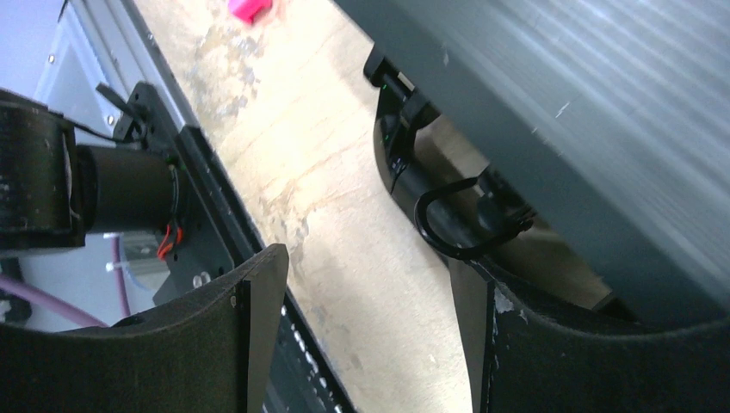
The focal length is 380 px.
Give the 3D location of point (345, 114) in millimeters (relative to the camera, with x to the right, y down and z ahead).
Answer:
(-15, -57, 215)

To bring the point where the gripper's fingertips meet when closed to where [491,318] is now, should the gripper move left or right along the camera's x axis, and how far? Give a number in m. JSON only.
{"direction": "right", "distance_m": 0.033}

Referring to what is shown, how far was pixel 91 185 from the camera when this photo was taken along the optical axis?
235mm

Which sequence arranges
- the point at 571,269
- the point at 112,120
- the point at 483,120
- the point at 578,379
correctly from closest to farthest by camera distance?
1. the point at 578,379
2. the point at 483,120
3. the point at 571,269
4. the point at 112,120

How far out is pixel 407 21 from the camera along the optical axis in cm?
8.5

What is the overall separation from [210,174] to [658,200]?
0.912 ft

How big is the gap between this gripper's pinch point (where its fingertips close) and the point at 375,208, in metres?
0.059

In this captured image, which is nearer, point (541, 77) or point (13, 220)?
point (541, 77)

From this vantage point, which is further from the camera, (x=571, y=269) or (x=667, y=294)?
(x=571, y=269)

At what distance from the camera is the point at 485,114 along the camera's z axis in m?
0.077

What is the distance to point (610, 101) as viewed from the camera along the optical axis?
64 millimetres

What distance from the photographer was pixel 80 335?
0.044 meters

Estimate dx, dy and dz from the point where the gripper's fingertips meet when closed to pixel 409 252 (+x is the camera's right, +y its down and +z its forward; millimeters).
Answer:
(21, 6, 46)

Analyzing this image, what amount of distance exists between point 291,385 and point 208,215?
130mm

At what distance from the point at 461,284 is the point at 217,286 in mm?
79

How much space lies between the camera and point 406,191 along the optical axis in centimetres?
17.1

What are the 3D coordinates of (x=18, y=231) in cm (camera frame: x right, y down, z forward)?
(-18.0, 0.9, 18.8)

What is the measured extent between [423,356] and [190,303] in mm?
137

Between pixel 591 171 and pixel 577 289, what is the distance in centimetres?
10.4

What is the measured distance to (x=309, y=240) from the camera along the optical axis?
23.3 cm

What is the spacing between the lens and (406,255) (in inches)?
7.75

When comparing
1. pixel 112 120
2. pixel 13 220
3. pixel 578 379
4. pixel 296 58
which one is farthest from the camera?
pixel 112 120

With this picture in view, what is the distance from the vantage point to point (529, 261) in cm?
16.2

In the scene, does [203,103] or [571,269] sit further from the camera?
[203,103]

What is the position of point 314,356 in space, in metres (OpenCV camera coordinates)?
(-0.036, 0.090, 0.234)

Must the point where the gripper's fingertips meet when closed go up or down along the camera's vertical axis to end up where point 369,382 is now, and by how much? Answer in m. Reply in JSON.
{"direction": "down", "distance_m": 0.081}

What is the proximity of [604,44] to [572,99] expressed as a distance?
10mm
